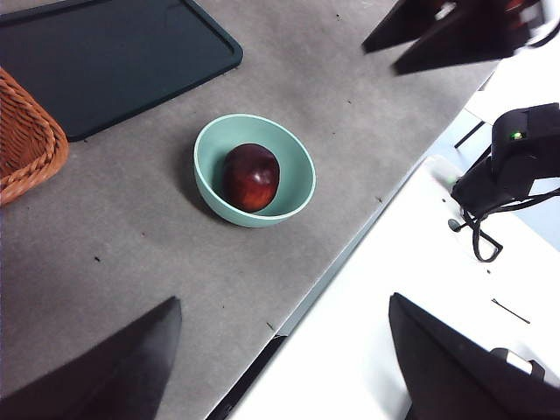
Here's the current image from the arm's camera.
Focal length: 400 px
(1) how much behind the point at <178, 322> is the bowl @ <298, 188>
I need it in centimeters.
Solution: The bowl @ <298, 188> is farther by 28.9 cm.
(2) How far is the point at <372, 194> away from the bowl @ <298, 188> in centimeters?
Solution: Straight line: 12.7 cm.
(3) By how much does the camera's distance to the point at <372, 194> exceed its distance to the point at <223, 191> in centimeters?
Solution: About 9.5 cm further away.
(4) Q: distance between the point at <237, 149> and the point at <178, 322> in centimeters?
Solution: Around 28.6 cm.
(5) the point at <331, 101> or the point at <157, 110> nearer to camera
Solution: The point at <157, 110>, I think.
(6) Quick one: depth of the point at <219, 66> in centimeters?
Solution: The depth is 49.3 cm.
(7) the depth at the point at <237, 149> in centimeters?
Solution: Approximately 38.9 cm.
(8) Tell me how far it is between the point at <223, 191> and the point at <331, 101>. I need it in centimeters.
Solution: They're about 23.8 cm apart.
